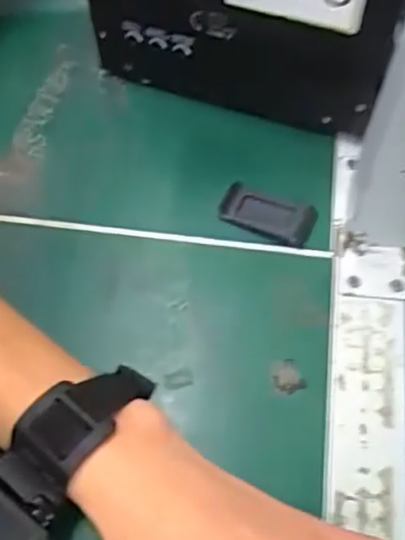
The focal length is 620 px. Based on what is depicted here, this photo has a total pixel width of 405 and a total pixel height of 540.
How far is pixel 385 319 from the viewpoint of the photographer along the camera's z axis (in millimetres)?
347

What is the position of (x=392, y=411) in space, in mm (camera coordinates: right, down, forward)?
(100, 75, 321)

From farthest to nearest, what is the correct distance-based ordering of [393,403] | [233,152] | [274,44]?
[233,152], [274,44], [393,403]

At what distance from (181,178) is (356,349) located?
0.149 meters

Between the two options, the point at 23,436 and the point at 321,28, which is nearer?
the point at 23,436

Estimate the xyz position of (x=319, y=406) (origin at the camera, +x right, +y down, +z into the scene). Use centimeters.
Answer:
(6.2, 7.2, 32.2)

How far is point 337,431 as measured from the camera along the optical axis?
317 mm

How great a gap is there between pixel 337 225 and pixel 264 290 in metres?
0.060

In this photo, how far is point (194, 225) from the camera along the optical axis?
375 millimetres

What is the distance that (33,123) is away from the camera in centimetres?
41.7

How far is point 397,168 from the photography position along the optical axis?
0.306m

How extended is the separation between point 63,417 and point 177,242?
5.50 inches

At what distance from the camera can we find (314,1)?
33.2cm

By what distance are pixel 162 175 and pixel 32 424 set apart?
0.598ft

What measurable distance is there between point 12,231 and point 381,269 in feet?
0.717

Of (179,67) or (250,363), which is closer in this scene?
(250,363)

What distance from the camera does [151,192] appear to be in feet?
1.261

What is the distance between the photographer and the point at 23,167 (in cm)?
40.2

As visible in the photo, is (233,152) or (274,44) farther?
(233,152)

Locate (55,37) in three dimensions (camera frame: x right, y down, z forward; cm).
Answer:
(-10.4, -16.5, 45.6)

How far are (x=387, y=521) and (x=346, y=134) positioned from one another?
0.232m

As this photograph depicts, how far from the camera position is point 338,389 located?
328mm

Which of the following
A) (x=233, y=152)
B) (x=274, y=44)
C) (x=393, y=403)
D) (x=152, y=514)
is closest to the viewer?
(x=152, y=514)
